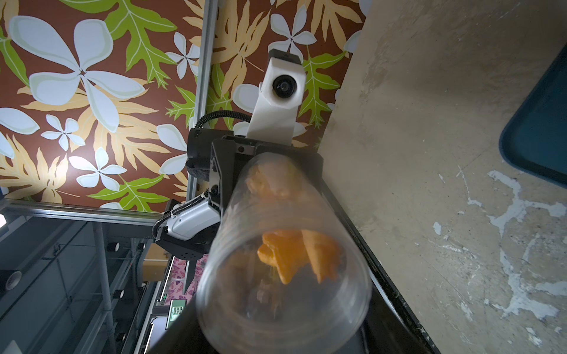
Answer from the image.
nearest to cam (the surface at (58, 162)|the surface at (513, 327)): the surface at (513, 327)
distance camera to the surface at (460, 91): 297 mm
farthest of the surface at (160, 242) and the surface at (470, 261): the surface at (160, 242)
